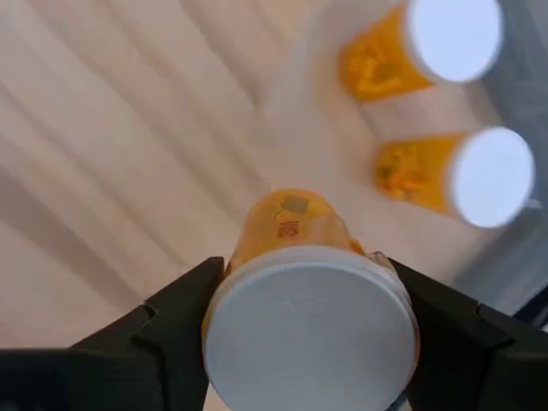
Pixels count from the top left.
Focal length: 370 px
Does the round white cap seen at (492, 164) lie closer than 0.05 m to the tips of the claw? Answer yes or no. no
